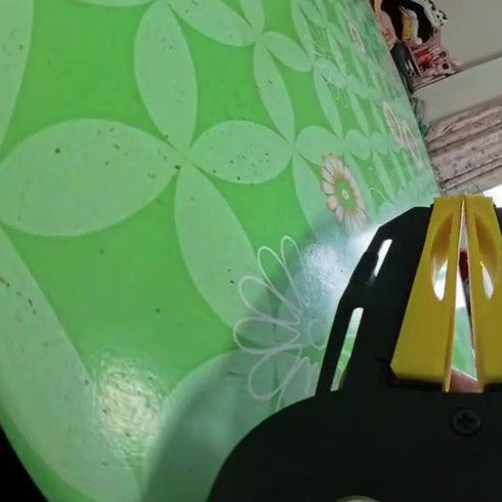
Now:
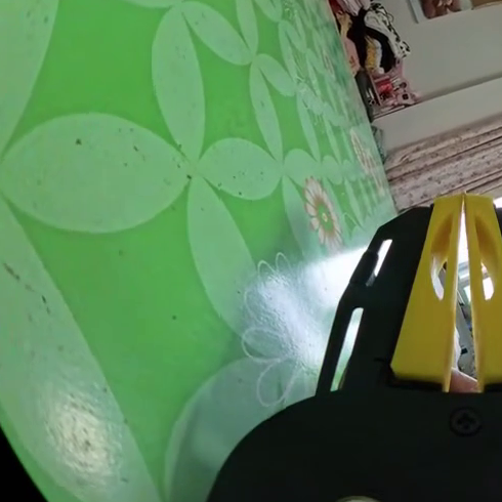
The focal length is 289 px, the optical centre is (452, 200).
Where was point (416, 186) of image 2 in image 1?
[460, 157]
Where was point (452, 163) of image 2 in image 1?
[496, 132]
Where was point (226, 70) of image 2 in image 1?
[224, 52]
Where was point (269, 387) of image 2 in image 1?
[264, 380]
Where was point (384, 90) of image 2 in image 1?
[424, 61]
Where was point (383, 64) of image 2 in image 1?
[421, 34]
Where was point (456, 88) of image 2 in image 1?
[497, 55]
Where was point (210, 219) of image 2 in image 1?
[201, 208]
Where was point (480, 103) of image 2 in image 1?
out of view
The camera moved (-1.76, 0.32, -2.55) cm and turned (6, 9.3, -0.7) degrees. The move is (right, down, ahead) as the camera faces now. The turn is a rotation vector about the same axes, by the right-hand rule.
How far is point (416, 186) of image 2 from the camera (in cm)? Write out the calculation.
Same point in image 1: (460, 157)
Lens distortion: small
With the camera's turn undone = (460, 157) rotated by (-6, -9.3, 0.7) degrees = (413, 187)
Disparity in x = 413 - 416 = -3 px, too small to triangulate
Depth by eye: about 214.5 cm
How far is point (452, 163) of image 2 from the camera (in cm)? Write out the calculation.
Same point in image 1: (496, 132)
Lens distortion: small
With the camera's turn undone = (496, 132) rotated by (-6, -9.3, 0.7) degrees = (449, 164)
Disparity in x = 449 - 452 = -3 px, too small to triangulate
Depth by eye: about 214.2 cm
